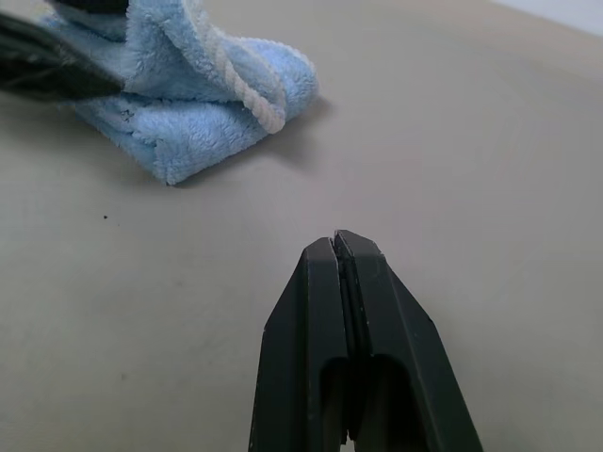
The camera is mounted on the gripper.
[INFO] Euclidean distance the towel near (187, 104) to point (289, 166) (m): 0.06
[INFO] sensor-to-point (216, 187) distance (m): 0.18
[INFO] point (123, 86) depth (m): 0.17
